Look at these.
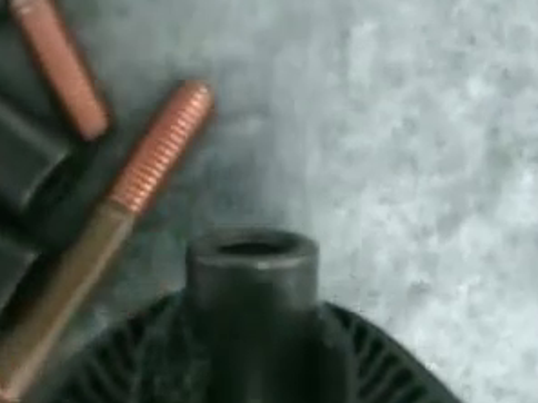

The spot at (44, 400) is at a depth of 3.9 inches.
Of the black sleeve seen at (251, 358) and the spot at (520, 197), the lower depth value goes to the black sleeve seen at (251, 358).
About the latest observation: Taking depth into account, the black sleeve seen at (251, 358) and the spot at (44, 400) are 1.1 inches apart.
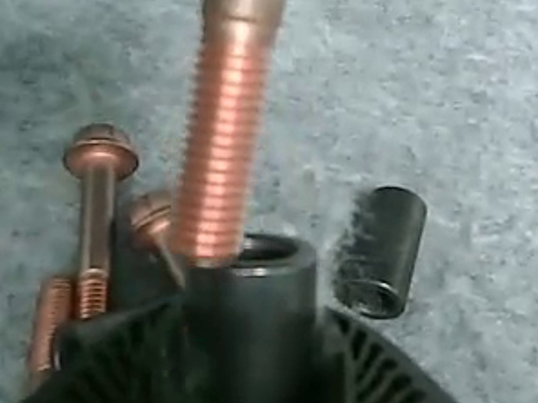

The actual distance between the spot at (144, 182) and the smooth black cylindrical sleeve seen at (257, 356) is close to 5.0 inches.
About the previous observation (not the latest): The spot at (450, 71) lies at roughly 6.1 inches from the camera.
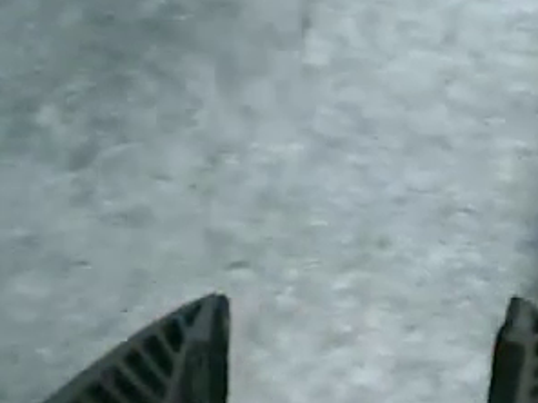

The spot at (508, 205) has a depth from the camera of 8.9 inches.
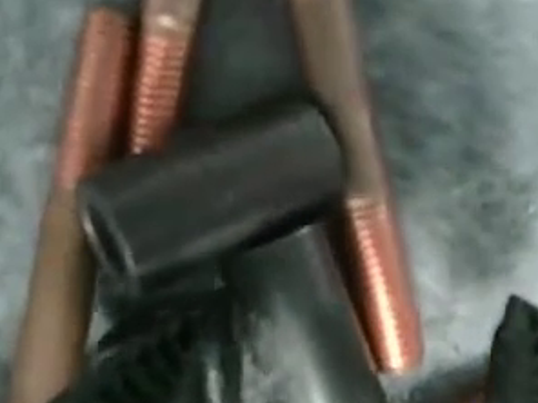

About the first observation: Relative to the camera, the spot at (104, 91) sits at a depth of 6.2 inches.
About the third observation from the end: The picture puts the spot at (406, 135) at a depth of 10.2 inches.
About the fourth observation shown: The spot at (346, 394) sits 4.5 inches from the camera.
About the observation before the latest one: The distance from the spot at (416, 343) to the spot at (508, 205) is 1.8 inches.
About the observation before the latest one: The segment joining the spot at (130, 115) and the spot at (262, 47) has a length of 1.7 inches.
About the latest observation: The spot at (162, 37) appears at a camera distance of 4.4 inches.
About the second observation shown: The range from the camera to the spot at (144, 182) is 9.1 inches.
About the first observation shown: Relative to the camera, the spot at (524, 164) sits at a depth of 6.0 inches.
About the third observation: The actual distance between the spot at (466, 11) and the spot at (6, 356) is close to 6.3 inches.
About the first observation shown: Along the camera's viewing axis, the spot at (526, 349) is 5.9 inches out.
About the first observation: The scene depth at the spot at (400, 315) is 5.9 inches.
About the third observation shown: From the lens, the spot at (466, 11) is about 9.1 inches away.
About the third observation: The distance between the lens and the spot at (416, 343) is 8.8 inches.
